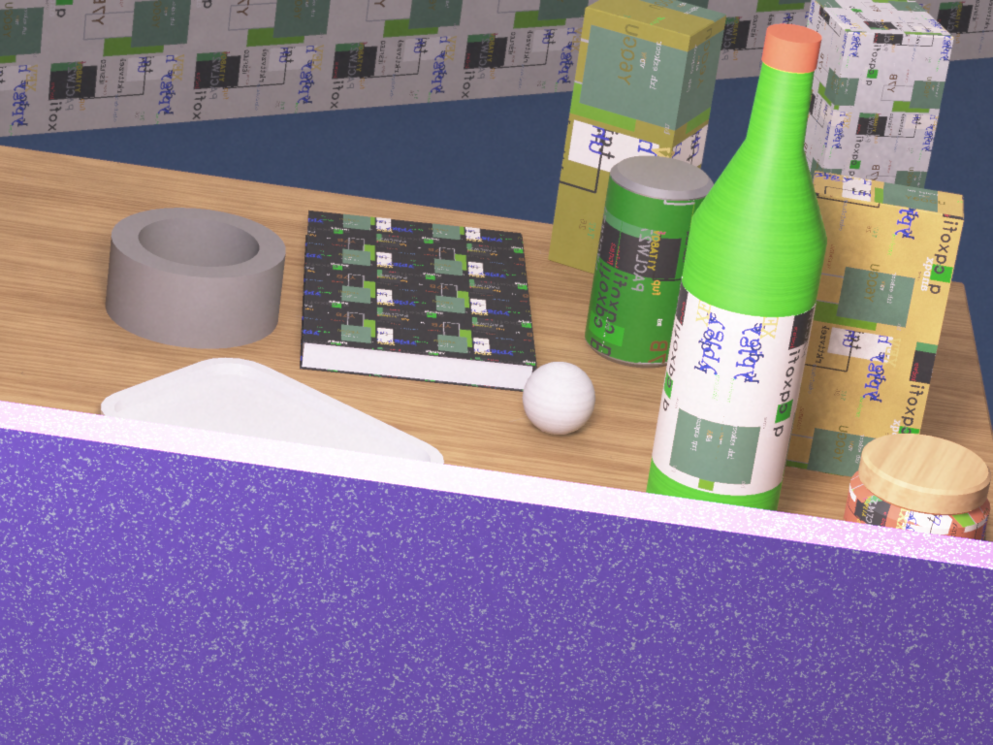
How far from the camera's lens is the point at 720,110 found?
534.7cm

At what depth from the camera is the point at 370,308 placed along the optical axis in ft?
6.693

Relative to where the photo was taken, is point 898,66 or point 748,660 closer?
point 748,660

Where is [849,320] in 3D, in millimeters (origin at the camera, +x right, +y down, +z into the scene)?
(209, -31, 1911)

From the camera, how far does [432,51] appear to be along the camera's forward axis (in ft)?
16.929

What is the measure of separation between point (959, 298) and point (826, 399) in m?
0.331

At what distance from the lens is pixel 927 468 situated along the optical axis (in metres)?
1.695

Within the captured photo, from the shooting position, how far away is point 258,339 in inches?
79.51

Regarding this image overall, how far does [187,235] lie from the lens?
2.064m

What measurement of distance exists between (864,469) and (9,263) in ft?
2.114

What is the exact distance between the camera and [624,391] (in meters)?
2.023

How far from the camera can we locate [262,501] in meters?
1.111

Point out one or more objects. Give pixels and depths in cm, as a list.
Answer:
- ball (559, 398): 192.7 cm
- can (642, 258): 202.3 cm

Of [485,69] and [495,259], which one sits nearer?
[495,259]

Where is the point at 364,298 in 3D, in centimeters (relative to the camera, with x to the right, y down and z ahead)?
(-8.4, -4.7, 205.4)

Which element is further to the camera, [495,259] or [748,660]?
[495,259]

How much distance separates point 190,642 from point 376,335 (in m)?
0.878

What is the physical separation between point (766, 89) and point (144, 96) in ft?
10.685
